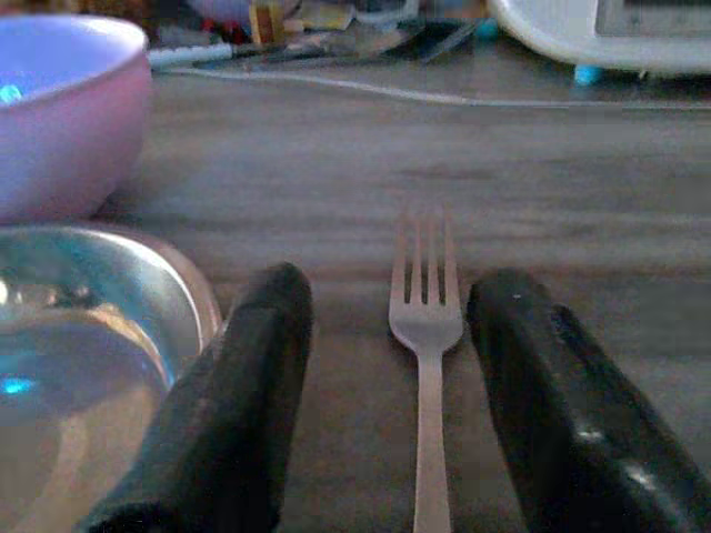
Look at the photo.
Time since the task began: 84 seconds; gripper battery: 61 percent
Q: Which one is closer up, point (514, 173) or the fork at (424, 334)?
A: Closer: the fork at (424, 334)
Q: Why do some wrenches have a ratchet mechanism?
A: A ratchet lets you keep turning a fastener in one direction without lifting the wrench off and repositioning it.
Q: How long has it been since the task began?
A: It has been 84 seconds since the task began.
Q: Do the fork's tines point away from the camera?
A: Yes, they point away.
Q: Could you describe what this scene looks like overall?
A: A fork lies on a dark, wood-patterned surface between two black gripper fingers. A shiny metal dish and a pinkish-purple bowl sit on the left. Toward the back there is a thin pale cord, a cluster of assorted items and part of a white appliance.
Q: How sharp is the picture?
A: It is fairly soft and grainy, with fine details blurred.
